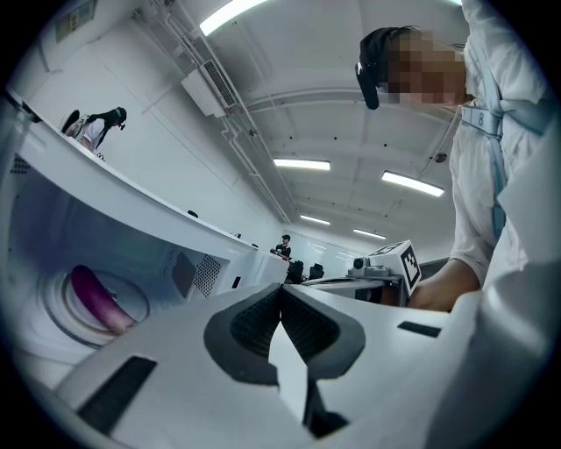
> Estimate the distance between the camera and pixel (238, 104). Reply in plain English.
Measured from the camera, pixel (238, 104) is 2.08 m away.
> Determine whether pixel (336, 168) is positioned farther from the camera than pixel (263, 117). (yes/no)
yes
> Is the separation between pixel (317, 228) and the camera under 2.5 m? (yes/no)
no
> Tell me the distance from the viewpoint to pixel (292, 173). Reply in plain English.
Along the camera's viewing axis, pixel (292, 173) is 4.13 m out.
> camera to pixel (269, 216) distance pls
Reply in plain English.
Judging by eye, pixel (269, 216) is 5.50 m from the camera.
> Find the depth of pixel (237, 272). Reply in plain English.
Looking through the camera, pixel (237, 272) is about 0.21 m away.
